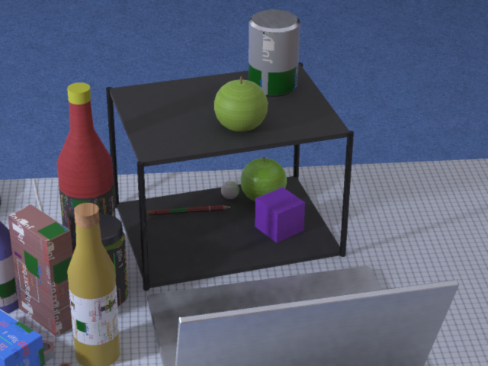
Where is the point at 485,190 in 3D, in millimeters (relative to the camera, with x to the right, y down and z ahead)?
(394, 12, 1909)

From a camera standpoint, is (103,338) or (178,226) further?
(178,226)

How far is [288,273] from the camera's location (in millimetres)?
1715

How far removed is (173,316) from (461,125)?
7.311 ft

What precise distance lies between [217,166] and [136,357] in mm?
1914

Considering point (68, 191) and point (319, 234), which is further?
point (319, 234)

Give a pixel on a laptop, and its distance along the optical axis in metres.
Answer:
(303, 324), 1.367 metres

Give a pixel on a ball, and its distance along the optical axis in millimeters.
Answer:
(229, 190), 1848 millimeters

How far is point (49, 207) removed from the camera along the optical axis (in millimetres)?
1856

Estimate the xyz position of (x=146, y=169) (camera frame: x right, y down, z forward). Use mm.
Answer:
(-287, -39, 3431)

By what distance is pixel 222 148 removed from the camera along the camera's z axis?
160.0 centimetres

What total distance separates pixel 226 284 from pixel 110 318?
22.2cm

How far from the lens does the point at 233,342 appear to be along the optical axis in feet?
4.489

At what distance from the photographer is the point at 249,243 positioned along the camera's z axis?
1.765 m

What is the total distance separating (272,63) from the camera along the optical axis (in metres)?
1.693

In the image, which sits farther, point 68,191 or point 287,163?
point 287,163

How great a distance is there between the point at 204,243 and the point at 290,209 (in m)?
0.140

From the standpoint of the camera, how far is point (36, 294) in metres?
1.583

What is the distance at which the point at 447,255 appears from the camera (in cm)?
175.6
